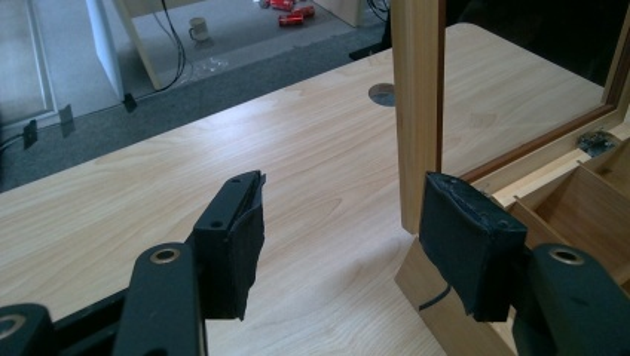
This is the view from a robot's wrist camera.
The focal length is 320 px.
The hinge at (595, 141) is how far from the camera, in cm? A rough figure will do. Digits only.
26
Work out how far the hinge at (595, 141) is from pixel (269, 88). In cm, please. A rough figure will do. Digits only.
139
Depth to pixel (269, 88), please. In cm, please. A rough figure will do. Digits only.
151
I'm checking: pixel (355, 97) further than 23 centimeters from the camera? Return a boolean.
True
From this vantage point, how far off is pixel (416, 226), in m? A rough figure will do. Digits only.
0.21
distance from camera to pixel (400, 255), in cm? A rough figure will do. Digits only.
27
